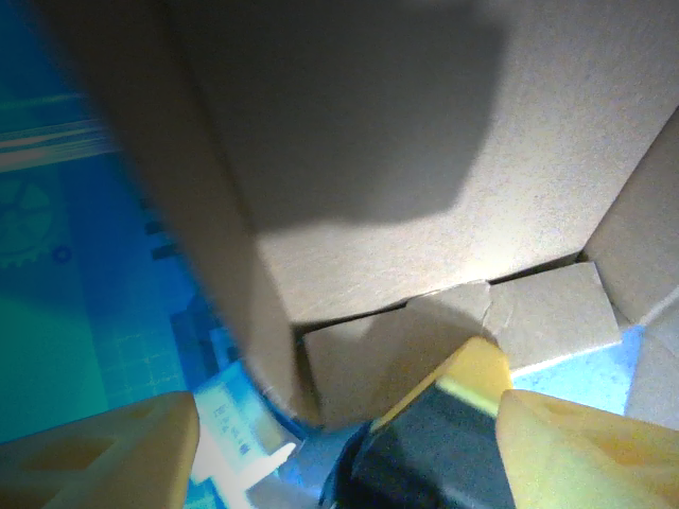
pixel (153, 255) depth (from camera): 65.3 centimetres
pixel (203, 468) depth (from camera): 15.1 centimetres
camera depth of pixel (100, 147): 66.0 centimetres
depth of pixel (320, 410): 17.1 centimetres
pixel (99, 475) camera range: 6.0 centimetres
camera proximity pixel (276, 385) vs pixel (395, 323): pixel (276, 385)
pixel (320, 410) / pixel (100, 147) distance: 66.4 centimetres
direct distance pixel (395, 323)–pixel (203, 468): 9.2 centimetres
